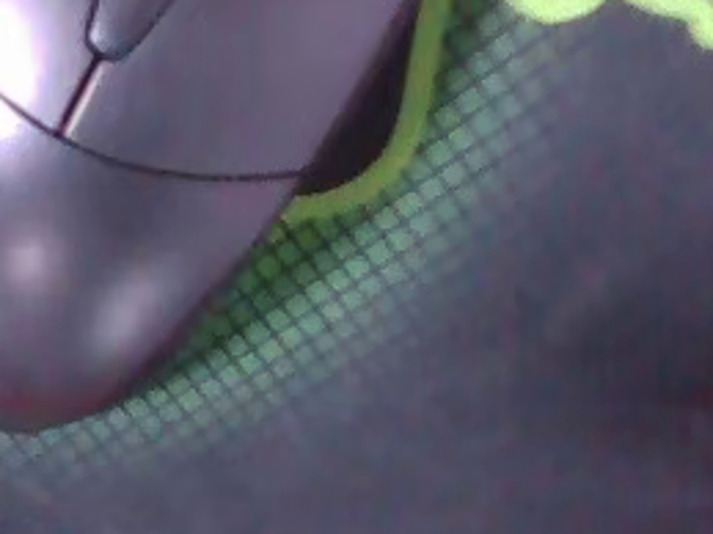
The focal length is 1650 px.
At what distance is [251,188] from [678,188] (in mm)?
62

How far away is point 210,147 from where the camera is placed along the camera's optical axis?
0.20 m

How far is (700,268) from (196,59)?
0.08m

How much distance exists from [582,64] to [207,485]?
0.08m

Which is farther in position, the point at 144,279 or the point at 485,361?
the point at 485,361

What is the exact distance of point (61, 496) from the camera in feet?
0.83

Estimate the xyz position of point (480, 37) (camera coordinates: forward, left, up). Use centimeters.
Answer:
(22.4, -1.6, 3.0)

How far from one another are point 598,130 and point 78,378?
7.7 cm

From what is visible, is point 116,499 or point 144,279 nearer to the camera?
point 144,279

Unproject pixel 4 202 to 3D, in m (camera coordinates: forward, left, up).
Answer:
(0.199, 0.043, 0.008)

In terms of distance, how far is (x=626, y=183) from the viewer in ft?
0.76

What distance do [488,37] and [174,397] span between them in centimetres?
7.0

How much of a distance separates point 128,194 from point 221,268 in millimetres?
16

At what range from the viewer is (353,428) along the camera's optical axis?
0.25 metres

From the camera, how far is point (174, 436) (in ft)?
0.81

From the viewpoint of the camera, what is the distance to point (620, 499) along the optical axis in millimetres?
248

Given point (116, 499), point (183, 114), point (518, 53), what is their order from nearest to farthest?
point (183, 114), point (518, 53), point (116, 499)

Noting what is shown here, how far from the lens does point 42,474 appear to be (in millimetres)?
252

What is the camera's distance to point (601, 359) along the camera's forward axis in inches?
9.46

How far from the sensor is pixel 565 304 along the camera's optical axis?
9.35 inches

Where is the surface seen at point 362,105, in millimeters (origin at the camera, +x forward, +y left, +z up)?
(228, -1, 22)

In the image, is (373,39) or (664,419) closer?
(373,39)

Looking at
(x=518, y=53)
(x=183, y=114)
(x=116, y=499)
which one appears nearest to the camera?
(x=183, y=114)
